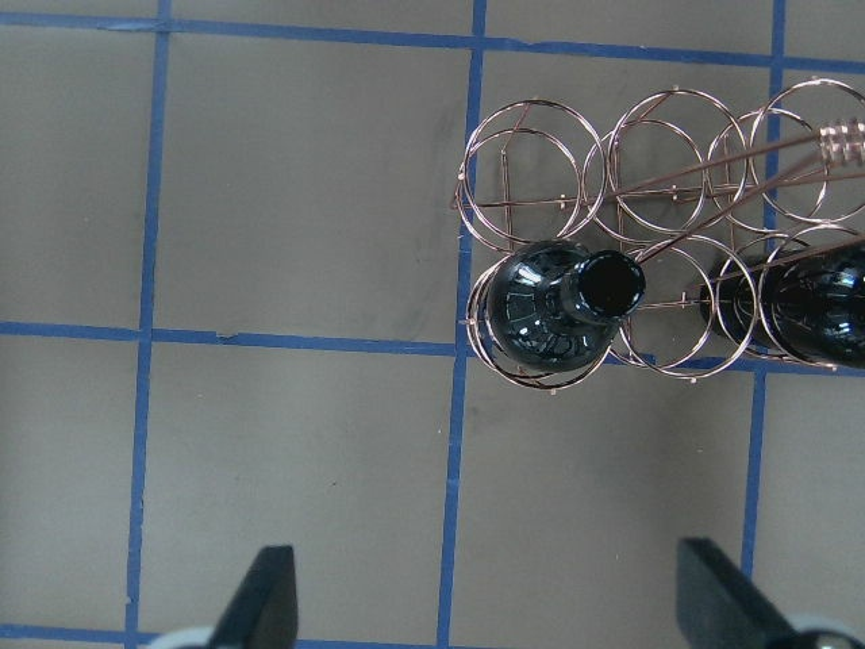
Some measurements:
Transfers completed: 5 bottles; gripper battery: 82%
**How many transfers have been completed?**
5 bottles

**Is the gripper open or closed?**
Open

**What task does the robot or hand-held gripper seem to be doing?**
Placing bottles in or removing them from a wire rack

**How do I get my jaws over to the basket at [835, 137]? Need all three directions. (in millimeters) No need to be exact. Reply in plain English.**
102 millimetres right, 110 millimetres up and 26 millimetres forward in the hand's frame.

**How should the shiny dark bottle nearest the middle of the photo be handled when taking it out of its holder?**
Grip it gently and lift straight up

